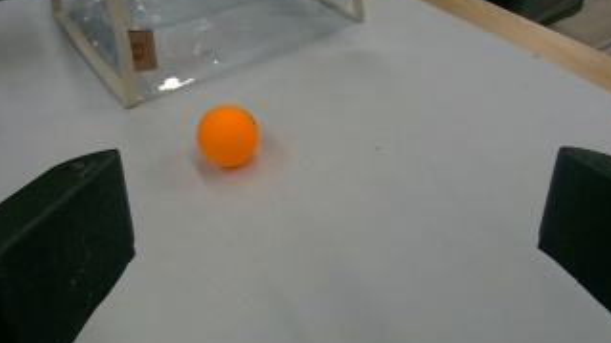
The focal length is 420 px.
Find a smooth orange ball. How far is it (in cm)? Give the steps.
Pixel: (226, 131)
Endpoints: (227, 106), (227, 167)
Apparent span = 167 − 106 = 61 px
Physical span ≈ 3.9 cm
Distance = focal length × physical span ÷ apparent span = 420 × 3.9 ÷ 61 = 26.9 cm
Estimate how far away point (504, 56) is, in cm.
38.0
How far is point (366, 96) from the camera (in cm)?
33.9
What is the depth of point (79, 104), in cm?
33.4
